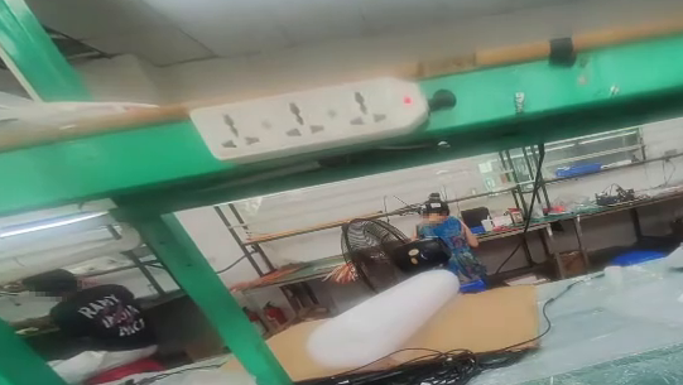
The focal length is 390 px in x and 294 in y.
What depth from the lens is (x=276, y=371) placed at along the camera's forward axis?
770 mm

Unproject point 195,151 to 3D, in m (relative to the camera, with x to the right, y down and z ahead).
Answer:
(-0.110, -0.036, 0.436)

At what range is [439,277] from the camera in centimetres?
114.9

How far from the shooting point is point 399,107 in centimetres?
37.3

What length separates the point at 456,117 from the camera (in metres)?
0.389

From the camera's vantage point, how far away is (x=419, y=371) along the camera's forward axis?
660 millimetres

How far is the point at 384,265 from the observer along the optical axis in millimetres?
1427

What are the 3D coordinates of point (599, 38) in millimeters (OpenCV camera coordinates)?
(217, -181, 358)

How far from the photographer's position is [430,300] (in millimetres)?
1018

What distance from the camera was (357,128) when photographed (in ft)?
1.256

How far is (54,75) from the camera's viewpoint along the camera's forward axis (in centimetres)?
77.5
